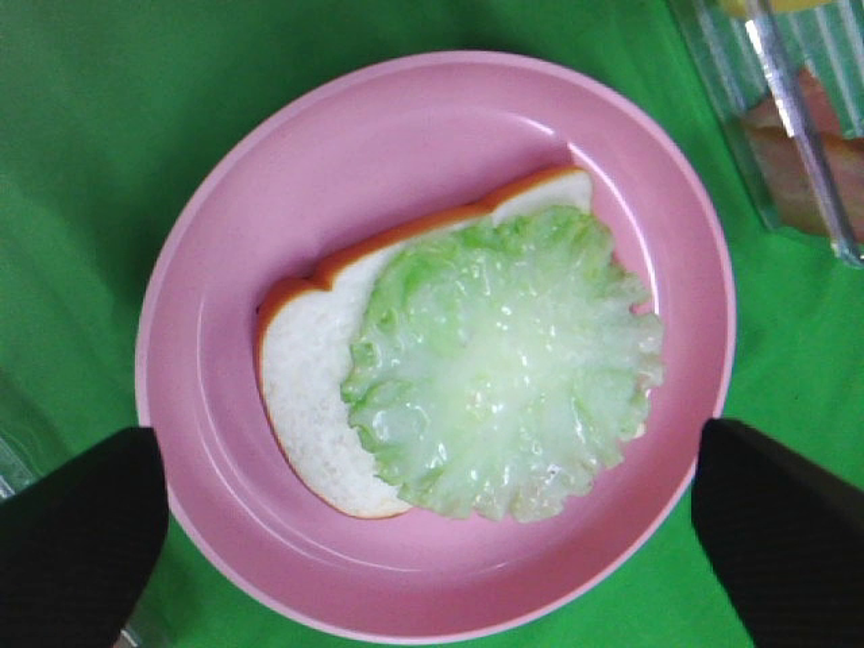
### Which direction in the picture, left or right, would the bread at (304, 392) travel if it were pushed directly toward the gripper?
right

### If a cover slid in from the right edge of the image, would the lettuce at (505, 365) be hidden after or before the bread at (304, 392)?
before

